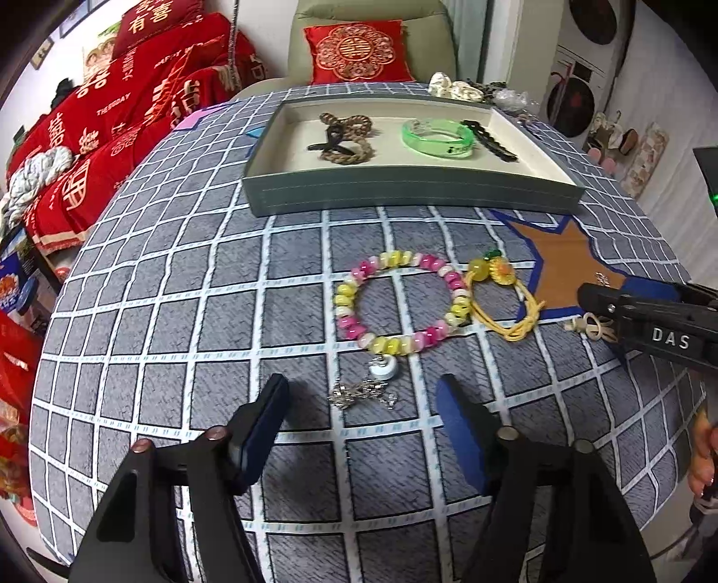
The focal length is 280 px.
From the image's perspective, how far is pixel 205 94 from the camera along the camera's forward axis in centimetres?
61.3

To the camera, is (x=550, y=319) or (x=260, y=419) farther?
(x=550, y=319)

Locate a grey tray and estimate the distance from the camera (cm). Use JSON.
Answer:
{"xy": [403, 193], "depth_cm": 18.2}

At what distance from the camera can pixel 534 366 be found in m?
0.127

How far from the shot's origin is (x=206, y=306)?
147mm

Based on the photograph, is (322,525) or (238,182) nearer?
(322,525)

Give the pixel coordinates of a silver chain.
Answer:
(363, 395)

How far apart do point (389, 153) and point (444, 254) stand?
13.4 centimetres

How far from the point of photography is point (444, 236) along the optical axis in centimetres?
17.4

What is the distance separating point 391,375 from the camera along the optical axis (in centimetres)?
12.2

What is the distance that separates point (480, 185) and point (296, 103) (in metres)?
0.256

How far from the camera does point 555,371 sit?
124 mm

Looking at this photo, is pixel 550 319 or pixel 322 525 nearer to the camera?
pixel 322 525

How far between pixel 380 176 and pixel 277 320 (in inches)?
4.43

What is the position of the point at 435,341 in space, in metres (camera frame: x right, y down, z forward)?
(0.035, 0.017, 0.131)

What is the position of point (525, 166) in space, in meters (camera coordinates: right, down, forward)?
(0.186, -0.161, 0.247)

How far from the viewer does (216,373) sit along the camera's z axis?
12.5cm

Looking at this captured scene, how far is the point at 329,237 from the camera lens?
172mm
